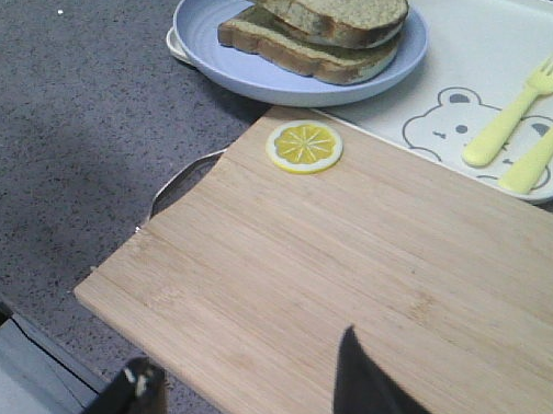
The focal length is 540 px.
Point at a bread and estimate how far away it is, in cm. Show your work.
Pixel: (255, 33)
Edge pixels: (219, 28), (387, 64)
Size in pixels = sqrt((387 - 219)**2 + (64 - 28)**2) = 172 px
Physical size ~ 15.2 cm
Depth = focal length * physical size / size in pixels = 540 * 15.2 / 172 = 47.7 cm
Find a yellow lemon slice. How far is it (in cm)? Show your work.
Pixel: (301, 146)
Edge pixels: (266, 147), (342, 147)
Size in pixels = 342 - 266 = 76 px
Physical size ~ 5.9 cm
Depth = focal length * physical size / size in pixels = 540 * 5.9 / 76 = 41.9 cm
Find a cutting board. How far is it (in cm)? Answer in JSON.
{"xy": [460, 283], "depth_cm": 34.1}
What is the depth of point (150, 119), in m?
0.48
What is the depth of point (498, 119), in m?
0.44
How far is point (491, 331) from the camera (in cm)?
32.0
